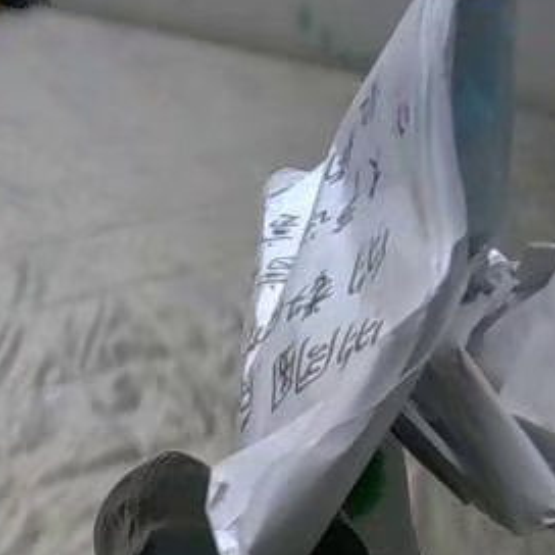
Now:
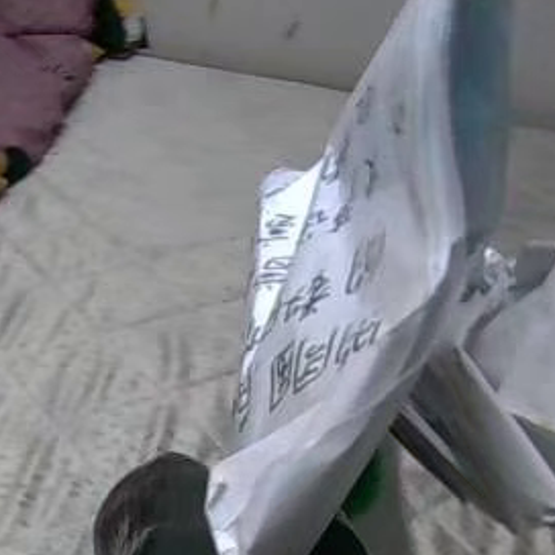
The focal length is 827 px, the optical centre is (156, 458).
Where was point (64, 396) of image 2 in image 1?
out of view
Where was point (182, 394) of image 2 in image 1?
[33, 316]
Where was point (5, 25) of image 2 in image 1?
out of view
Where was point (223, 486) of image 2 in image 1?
on the gripper
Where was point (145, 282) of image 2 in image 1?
[13, 216]
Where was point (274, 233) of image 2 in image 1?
on the gripper
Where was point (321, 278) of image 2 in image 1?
on the gripper
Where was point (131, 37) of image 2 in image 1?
out of view
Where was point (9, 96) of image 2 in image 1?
out of view
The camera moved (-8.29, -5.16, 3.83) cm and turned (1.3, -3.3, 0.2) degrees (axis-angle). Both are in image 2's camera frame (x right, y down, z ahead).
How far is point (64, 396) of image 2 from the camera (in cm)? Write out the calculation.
Match in image 1: out of view, so can't triangulate
Depth: about 63.7 cm
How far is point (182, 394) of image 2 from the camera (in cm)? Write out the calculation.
Match in image 1: (33, 316)
Lens distortion: small
Corrected for the turn = (33, 316) rotated by (-1.3, 3.3, -0.2) degrees = (81, 336)
Shift in x = 81 - 182 = -101 px
Pixels from centre = 81 - 156 = -75 px
Depth = (focal length * move right - pixels from centre * move ahead) / shift = (827 * (-8.29) - (-75) * 3.83) / (-101) = (-6855.83 - (-287.25)) / (-101) = -6568.58 / (-101) = 65.0 cm
